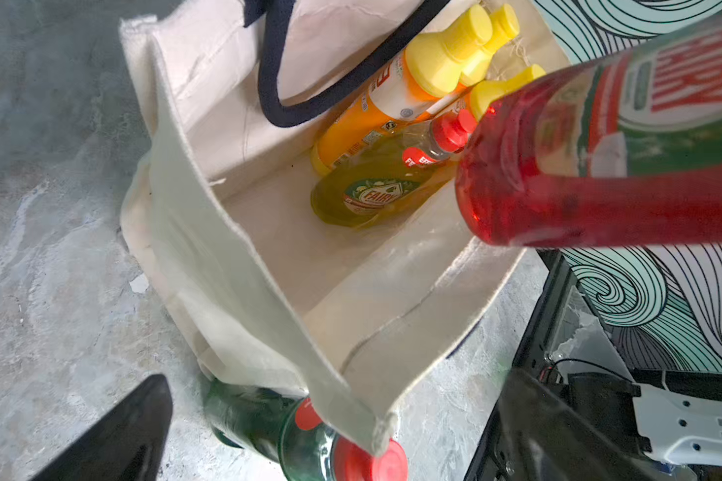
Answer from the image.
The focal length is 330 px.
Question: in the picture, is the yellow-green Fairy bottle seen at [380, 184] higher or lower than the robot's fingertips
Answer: The yellow-green Fairy bottle seen at [380, 184] is higher in the picture.

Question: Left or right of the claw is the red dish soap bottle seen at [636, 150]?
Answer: Right.

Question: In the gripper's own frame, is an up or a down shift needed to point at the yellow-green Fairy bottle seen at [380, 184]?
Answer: In the gripper frame, the vertical direction toward the yellow-green Fairy bottle seen at [380, 184] is down.

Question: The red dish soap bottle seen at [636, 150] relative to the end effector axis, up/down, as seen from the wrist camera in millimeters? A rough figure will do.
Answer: Around 52 millimeters up, I think.

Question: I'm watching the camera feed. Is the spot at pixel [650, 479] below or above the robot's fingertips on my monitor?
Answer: In the shot, the spot at pixel [650, 479] is below the robot's fingertips.

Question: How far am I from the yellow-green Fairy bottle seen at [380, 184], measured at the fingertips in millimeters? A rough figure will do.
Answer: Looks like 244 millimeters.

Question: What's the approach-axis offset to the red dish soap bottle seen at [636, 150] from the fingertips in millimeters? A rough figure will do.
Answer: The red dish soap bottle seen at [636, 150]: 39 millimeters.

